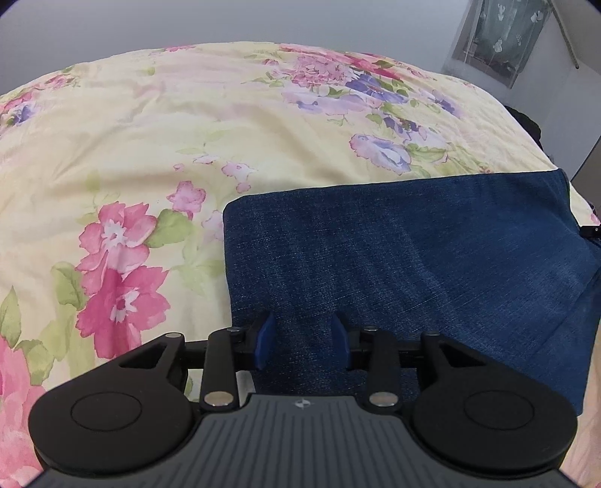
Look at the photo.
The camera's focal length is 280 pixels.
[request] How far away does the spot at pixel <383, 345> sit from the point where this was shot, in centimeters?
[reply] 8.8cm
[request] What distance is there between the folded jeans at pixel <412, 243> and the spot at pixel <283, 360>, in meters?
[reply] 0.141m
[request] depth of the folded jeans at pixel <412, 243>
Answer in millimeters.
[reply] 215mm
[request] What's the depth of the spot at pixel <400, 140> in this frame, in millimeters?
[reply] 313mm
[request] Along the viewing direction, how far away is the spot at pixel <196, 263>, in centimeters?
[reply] 17.8cm
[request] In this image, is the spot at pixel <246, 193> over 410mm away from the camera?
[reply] No
